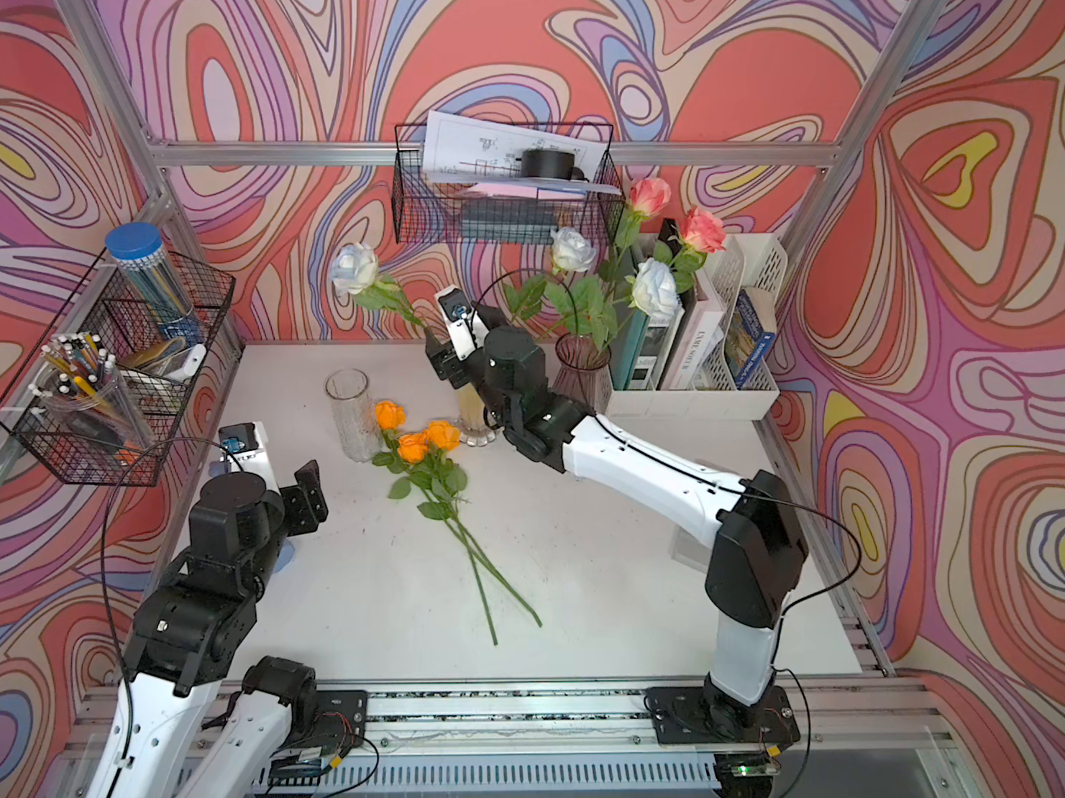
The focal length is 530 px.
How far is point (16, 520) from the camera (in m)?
0.661
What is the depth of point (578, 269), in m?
0.825
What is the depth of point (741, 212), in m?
1.021
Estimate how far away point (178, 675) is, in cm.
42.3
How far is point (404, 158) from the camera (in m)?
0.899
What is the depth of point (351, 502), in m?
0.978
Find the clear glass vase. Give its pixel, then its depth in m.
(353, 410), 0.906 m
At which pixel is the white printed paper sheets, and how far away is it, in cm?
(454, 145), 86.5 cm
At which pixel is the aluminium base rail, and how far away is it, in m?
(416, 745), 0.734 m
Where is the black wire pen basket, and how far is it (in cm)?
(119, 382), 67.1 cm
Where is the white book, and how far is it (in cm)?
(705, 323), 91.4 cm
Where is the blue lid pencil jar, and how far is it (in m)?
(138, 246), 0.703 m
